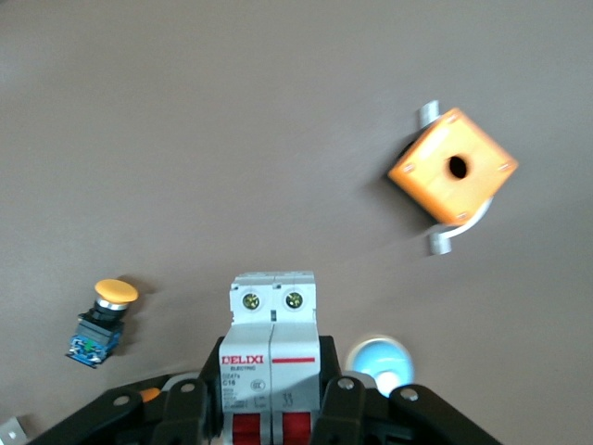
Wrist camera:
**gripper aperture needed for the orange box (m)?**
Around 0.081 m across.

